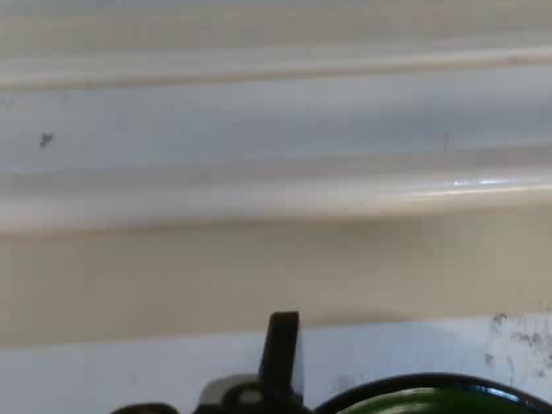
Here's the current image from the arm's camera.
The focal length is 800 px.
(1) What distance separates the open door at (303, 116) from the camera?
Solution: 40.1 cm
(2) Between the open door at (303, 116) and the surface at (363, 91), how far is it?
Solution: 3.4 cm
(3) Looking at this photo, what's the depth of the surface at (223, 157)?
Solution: 39.5 cm
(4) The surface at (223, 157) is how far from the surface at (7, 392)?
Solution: 14.3 cm
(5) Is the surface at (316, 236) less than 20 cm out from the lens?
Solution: Nope
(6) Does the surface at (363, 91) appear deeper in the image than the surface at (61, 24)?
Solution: Yep
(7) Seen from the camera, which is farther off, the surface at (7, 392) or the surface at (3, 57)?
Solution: The surface at (7, 392)
